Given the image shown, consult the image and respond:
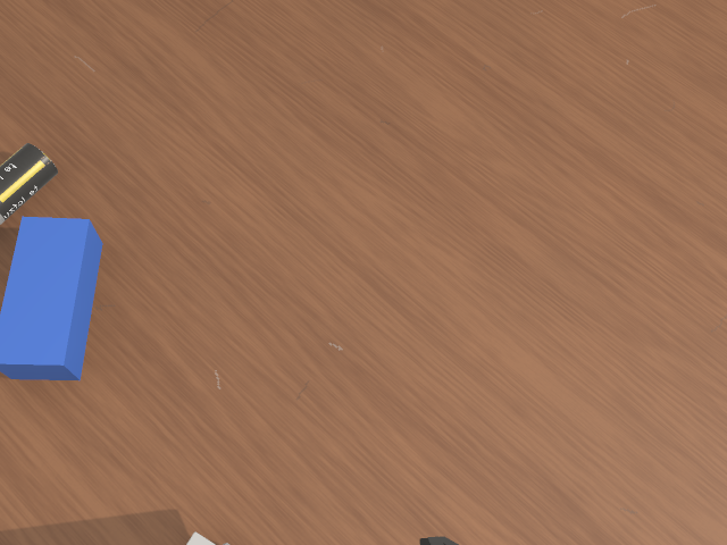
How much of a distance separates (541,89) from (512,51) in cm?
2.2

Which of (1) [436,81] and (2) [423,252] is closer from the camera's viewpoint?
(2) [423,252]

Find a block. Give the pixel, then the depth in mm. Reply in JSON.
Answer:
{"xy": [48, 300], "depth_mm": 199}

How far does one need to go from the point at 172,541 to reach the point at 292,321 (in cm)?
7.8

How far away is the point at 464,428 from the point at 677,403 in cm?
7.7

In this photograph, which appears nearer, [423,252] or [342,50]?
[423,252]

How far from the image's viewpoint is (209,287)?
0.226 meters

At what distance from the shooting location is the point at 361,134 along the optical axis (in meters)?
0.260

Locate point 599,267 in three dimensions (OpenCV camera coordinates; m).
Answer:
(0.089, -0.002, 0.248)

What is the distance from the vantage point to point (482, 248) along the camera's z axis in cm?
24.6

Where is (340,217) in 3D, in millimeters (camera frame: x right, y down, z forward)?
(-9, -21, 244)

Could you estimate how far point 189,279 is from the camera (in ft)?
0.744

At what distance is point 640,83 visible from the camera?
11.37 inches

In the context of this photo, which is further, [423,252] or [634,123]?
[634,123]

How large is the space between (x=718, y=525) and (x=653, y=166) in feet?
0.451

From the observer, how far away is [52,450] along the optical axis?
19.9 cm

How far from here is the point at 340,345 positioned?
8.80 inches

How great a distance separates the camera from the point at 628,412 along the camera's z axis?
0.226m
